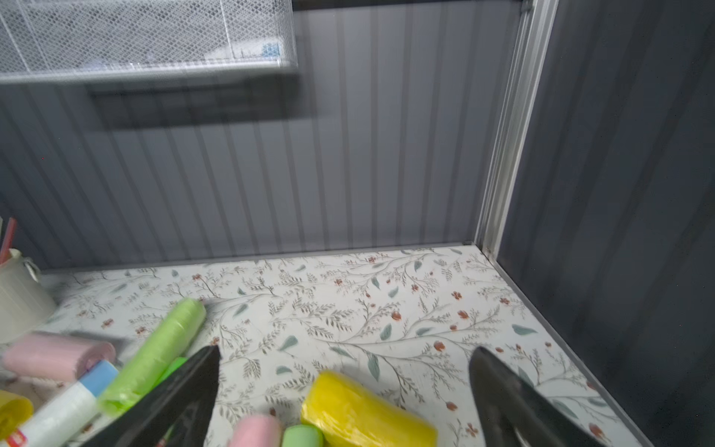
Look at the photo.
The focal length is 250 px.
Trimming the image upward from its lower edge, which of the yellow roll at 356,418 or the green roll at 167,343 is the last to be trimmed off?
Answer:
the green roll
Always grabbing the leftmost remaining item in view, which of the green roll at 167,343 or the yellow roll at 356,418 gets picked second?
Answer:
the yellow roll
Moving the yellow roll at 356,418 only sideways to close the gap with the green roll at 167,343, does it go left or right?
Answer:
left
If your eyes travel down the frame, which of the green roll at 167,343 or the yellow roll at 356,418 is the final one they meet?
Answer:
the yellow roll
